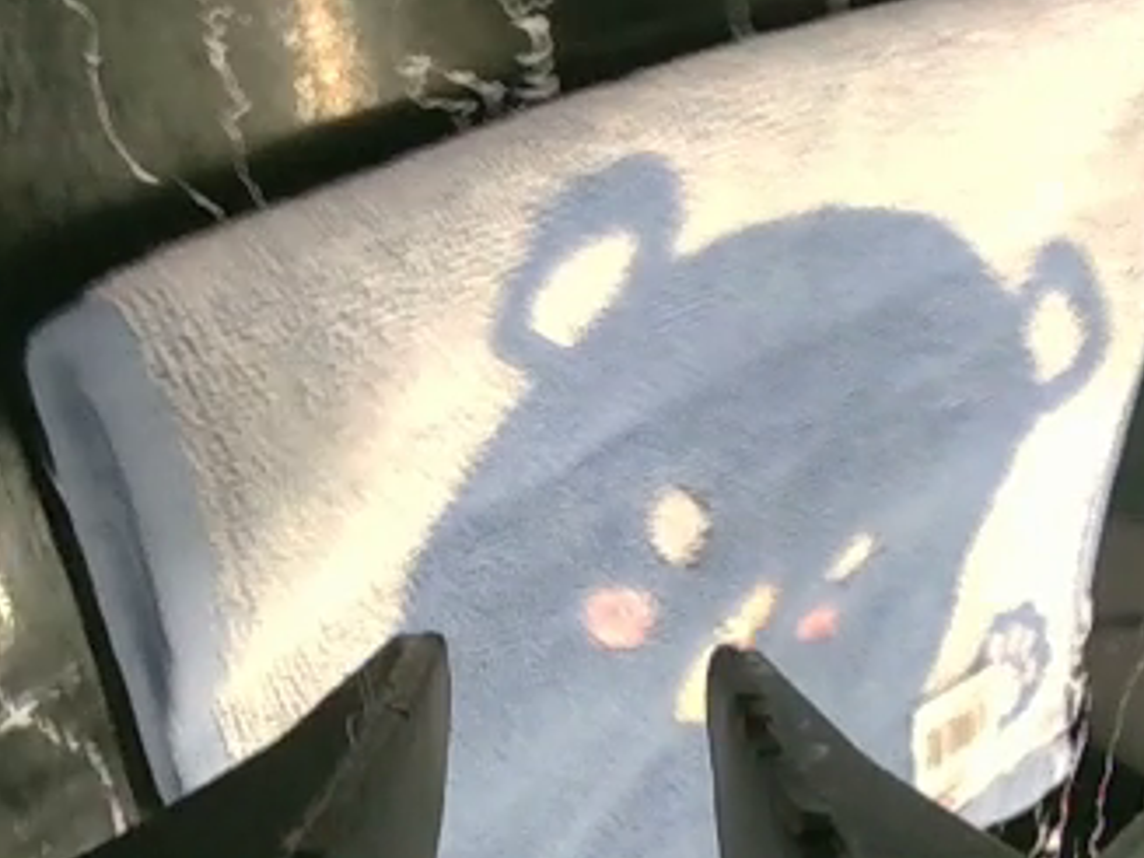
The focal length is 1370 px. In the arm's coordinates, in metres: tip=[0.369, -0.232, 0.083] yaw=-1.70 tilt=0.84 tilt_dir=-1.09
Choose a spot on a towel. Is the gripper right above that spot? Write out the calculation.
Towel: at (746, 348)
Spot straight below the gripper: (324, 529)
Offset right in the image ≈ 0.085 m
Offset up in the image ≈ 0.008 m
Image right, in the arm's axes = (cos(yaw), sin(yaw)) = (cos(-1.70), sin(-1.70)) = (-0.129, -0.992)
Image up, in the arm's axes = (-sin(yaw), cos(yaw)) = (0.992, -0.129)
Move = offset right × image right + offset up × image up = 0.085 × (-0.129, -0.992) + 0.008 × (0.992, -0.129) = (-0.003, -0.085) m
Target = tip + move = (0.369, -0.232) + (-0.003, -0.085) = (0.366, -0.317) m
Length of the move = √((-0.003)² + (-0.085)²) = 0.085 m
Lined up (within 0.02 m)? 0.085 ≥ 0.02, so no
